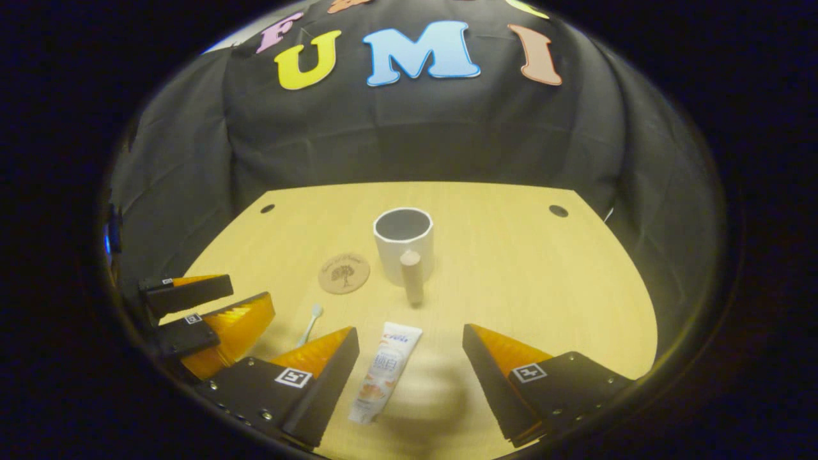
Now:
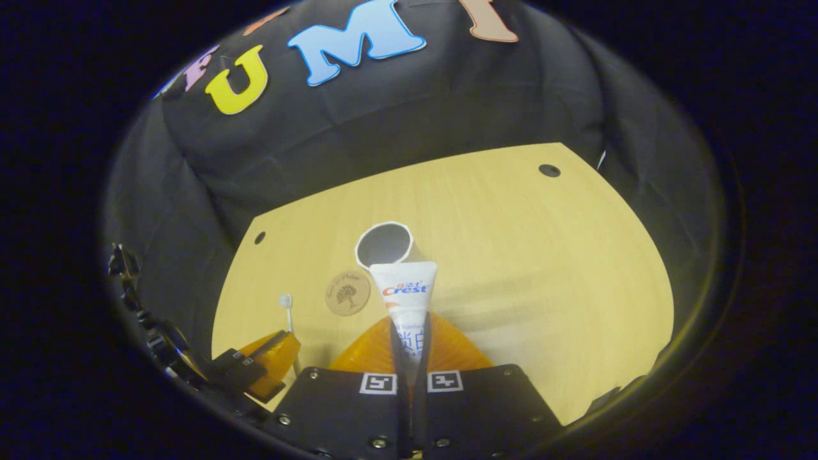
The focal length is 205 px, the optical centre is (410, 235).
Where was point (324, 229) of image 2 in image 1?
[336, 215]
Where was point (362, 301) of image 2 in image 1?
[357, 283]
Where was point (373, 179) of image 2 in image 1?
[395, 185]
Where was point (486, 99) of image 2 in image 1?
[517, 136]
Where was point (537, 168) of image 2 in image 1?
[547, 207]
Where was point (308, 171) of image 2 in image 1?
[336, 163]
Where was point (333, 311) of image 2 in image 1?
[323, 287]
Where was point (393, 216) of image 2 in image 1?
hidden
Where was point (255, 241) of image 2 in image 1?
[261, 211]
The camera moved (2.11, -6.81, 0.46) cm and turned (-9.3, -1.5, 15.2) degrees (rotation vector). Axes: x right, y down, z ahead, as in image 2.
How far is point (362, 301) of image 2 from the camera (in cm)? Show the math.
Match in image 1: (357, 283)
Lens distortion: too large to triangulate
Depth: about 31.6 cm
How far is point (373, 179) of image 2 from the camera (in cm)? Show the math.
Match in image 1: (395, 185)
Lens distortion: too large to triangulate
Depth: about 56.3 cm
